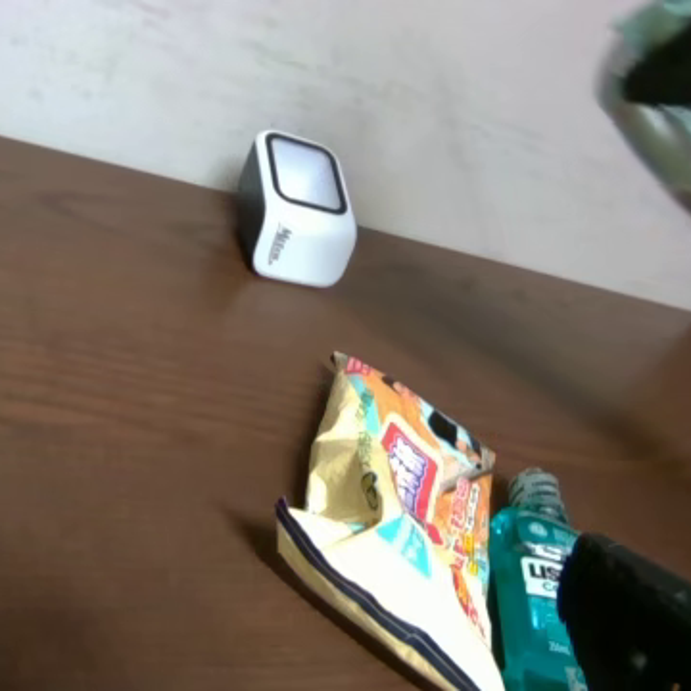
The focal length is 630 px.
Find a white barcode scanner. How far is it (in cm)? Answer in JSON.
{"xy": [296, 210], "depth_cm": 50.9}
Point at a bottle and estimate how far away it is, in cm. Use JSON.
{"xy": [530, 528], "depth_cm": 35.6}
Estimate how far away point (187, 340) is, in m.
0.427
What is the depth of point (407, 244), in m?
0.731
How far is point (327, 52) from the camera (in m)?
0.581
